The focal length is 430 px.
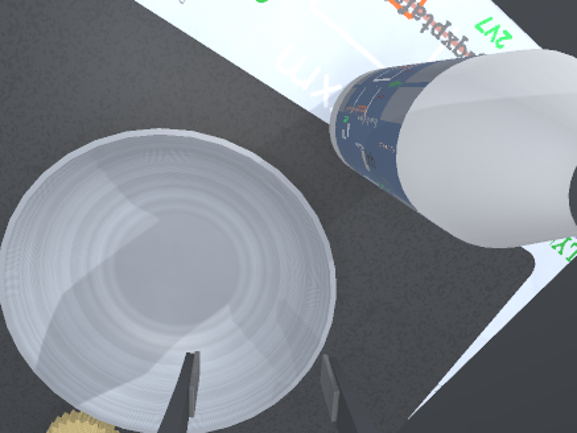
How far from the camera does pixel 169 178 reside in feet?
0.799

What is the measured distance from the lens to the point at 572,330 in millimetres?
1246

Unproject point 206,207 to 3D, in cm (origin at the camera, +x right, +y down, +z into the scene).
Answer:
(-5.1, -0.5, 25.7)

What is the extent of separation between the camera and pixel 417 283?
295mm

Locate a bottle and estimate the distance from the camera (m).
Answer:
(507, 149), 0.117 m

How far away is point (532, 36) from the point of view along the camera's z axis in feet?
3.295

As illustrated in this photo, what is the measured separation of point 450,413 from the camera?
128.1 centimetres

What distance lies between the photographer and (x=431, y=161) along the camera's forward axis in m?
0.135

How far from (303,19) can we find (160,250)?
6.27 inches

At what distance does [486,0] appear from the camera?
0.251m

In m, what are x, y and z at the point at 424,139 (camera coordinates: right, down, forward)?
(0.041, -0.024, 0.137)

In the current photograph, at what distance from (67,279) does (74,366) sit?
0.054 metres

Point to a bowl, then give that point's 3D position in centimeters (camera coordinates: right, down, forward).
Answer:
(167, 279), at (-7.9, 4.0, 26.7)

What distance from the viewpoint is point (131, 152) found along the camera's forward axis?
0.723ft
